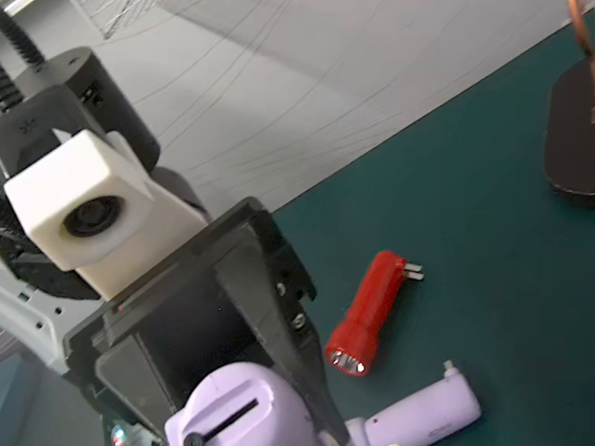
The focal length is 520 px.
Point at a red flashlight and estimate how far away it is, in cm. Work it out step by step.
Position in the image: (355, 338)
Opposite edges: (339, 368), (403, 259)
Size in pixels = sqrt((403 - 339)**2 + (368 - 259)**2) = 126 px
Actual size ~ 12.7 cm
Distance = focal length * actual size / size in pixels = 520 * 12.7 / 126 = 52.4 cm
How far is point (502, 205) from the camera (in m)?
0.56
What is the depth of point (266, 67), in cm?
74.1
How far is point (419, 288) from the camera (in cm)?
54.1
